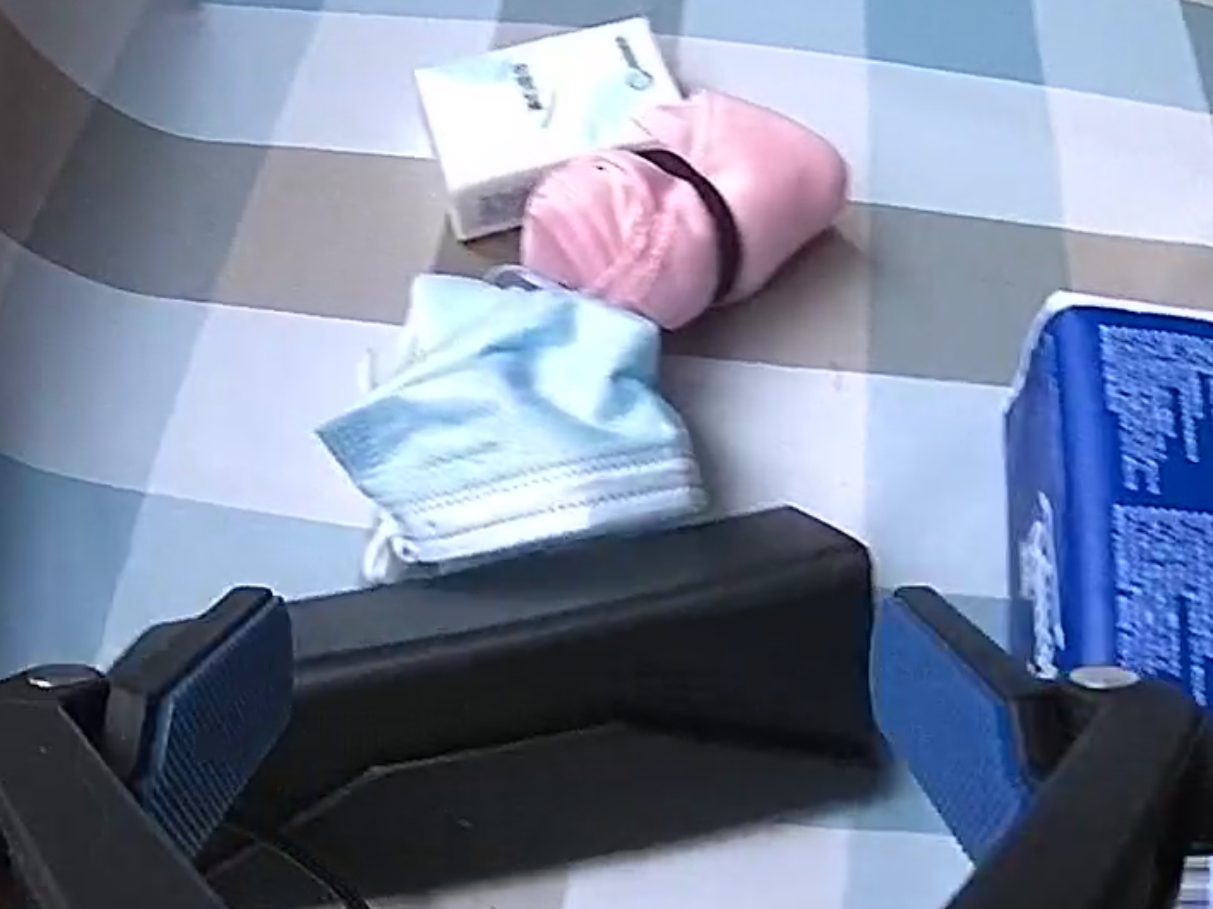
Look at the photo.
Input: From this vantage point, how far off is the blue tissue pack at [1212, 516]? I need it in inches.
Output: 9.7 in.
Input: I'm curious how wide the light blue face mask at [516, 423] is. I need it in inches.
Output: 3.0 in.
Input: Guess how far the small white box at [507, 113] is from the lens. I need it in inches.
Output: 13.9 in.
